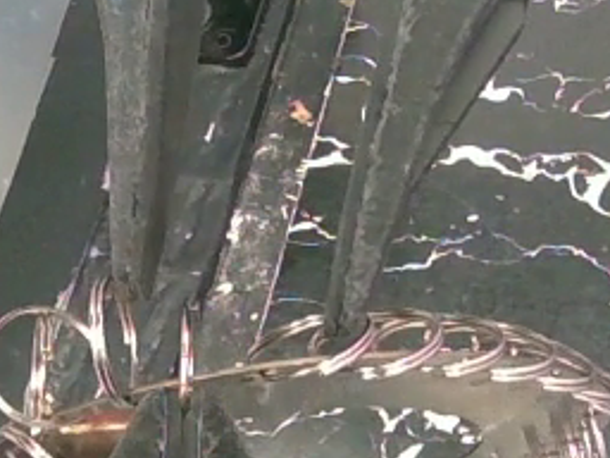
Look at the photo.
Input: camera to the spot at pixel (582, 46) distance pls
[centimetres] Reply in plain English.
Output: Maybe 45.7 centimeters.
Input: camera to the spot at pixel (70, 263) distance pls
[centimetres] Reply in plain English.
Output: Maybe 45.7 centimeters.
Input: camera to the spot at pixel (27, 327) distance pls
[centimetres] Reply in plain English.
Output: Maybe 44.7 centimeters.
